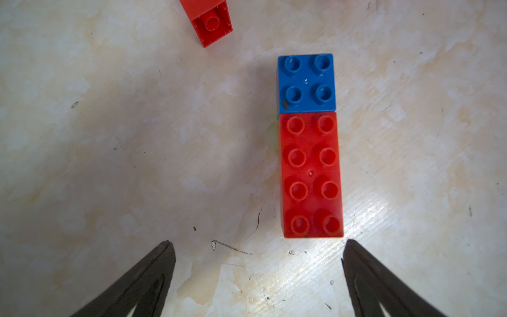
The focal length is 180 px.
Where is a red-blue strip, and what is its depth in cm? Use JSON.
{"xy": [309, 148], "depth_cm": 9.9}
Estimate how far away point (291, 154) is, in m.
0.10
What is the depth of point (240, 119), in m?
0.16
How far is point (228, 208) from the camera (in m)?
0.15
